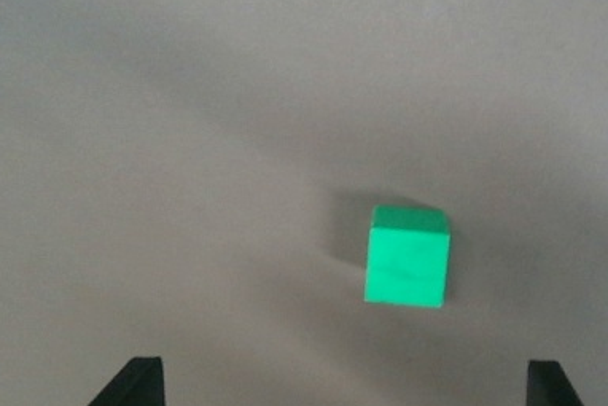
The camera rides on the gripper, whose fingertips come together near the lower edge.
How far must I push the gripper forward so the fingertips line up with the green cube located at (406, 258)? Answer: Roughly 3.7 in.
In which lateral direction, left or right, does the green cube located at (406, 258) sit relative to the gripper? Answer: Right.
